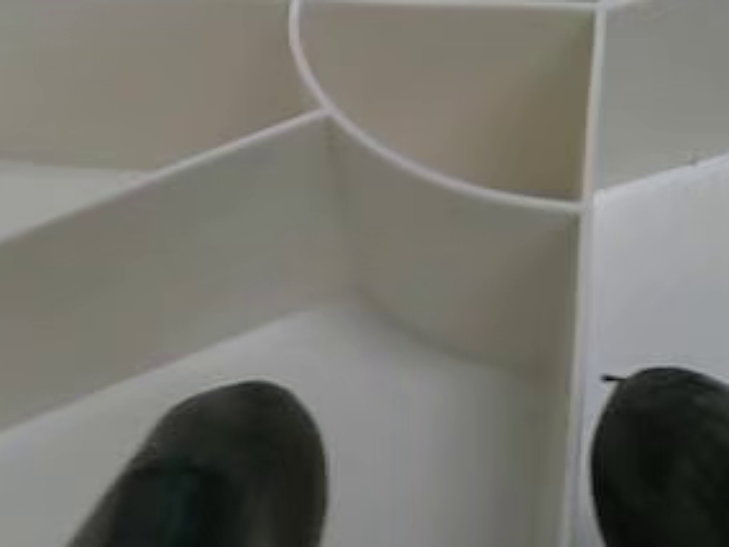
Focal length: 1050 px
- What's the range from the camera to the surface at (234, 458) (meters)?
- 0.077 meters
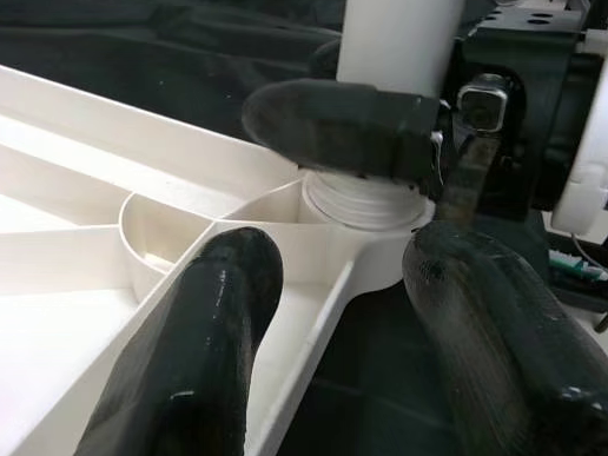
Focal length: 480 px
- What's the range from the camera to the surface at (475, 256) (meters)?
- 0.077 meters
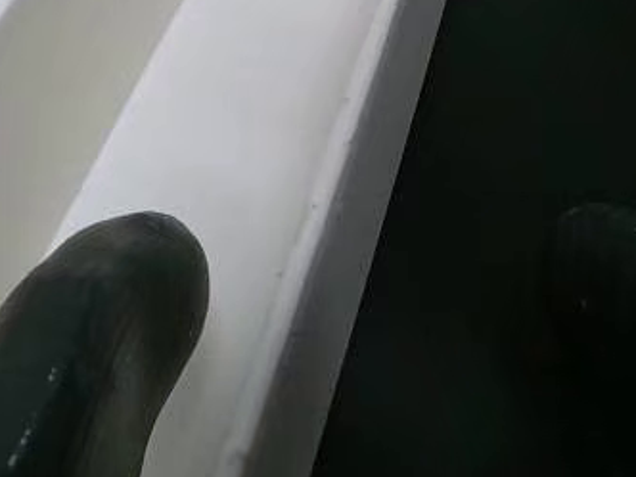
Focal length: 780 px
- What's the range from the camera to the surface at (334, 18) (meters)?
- 0.136 meters
